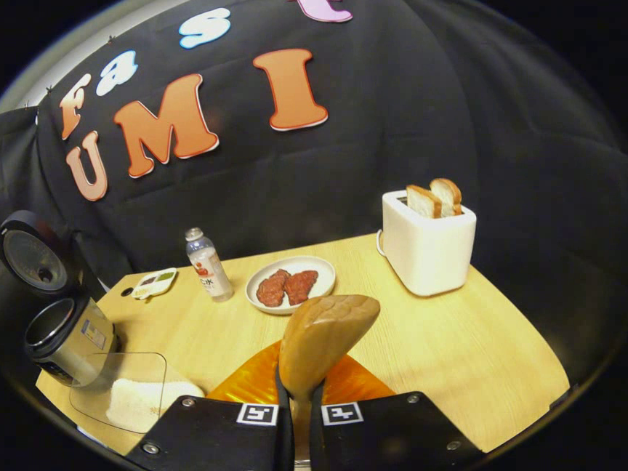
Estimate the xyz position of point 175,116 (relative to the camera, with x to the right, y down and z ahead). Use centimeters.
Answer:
(-40.4, -40.8, 52.2)

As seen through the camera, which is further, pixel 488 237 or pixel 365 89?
pixel 488 237

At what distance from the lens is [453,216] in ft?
1.034

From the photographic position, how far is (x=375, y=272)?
0.500 meters

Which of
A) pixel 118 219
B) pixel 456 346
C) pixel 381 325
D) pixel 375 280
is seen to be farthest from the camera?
pixel 118 219

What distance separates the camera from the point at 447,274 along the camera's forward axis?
1.125 feet

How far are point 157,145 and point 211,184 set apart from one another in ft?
0.808

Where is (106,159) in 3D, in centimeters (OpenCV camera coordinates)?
(-76.2, -32.9, 56.2)

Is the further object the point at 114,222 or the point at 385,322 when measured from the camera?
the point at 114,222

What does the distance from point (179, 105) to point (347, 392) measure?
78.6 centimetres

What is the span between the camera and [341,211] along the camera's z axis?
683 mm

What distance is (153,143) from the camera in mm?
556

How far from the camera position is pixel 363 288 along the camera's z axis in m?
0.455

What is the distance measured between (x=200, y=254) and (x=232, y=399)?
0.434m

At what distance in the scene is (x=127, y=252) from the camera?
2.542 feet

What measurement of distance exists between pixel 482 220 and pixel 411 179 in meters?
0.308

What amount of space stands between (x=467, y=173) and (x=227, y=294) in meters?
0.809

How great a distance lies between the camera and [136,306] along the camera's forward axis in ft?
1.720

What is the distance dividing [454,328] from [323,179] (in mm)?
524

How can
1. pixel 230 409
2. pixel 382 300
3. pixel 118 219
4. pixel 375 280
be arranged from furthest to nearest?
pixel 118 219, pixel 375 280, pixel 382 300, pixel 230 409

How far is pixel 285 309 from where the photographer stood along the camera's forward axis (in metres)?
0.403

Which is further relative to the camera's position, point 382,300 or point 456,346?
point 382,300

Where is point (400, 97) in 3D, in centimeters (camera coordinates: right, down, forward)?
(25.7, -44.6, 52.3)
